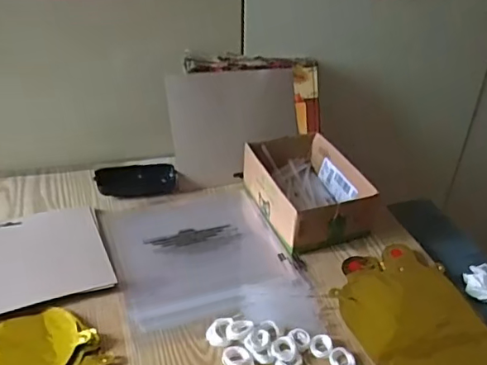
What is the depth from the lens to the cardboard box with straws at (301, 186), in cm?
76.5
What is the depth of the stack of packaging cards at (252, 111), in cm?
79.8
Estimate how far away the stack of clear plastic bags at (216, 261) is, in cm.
68.3
